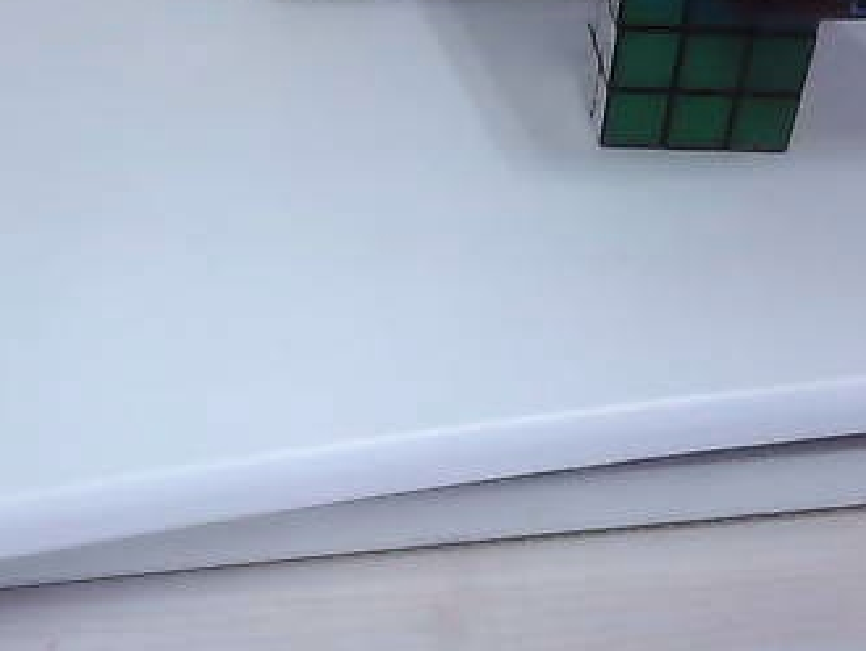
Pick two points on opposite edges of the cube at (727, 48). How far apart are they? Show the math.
Actual span ≈ 6.6 cm
Edge pixels: (589, 27), (810, 61)
Span in the image = √((810 - 589)² + (61 - 27)²) = 224 px
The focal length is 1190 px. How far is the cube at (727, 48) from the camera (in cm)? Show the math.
Distance from the camera = focal length × actual span / span in the image = 1190 × 6.6 / 224 = 35.1 cm
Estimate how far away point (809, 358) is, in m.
0.290
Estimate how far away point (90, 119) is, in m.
0.392
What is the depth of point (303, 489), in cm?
26.2
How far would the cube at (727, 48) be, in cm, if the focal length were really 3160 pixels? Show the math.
Distance from the camera = focal length × actual span / span in the image = 3160 × 6.6 / 224 = 93.1 cm
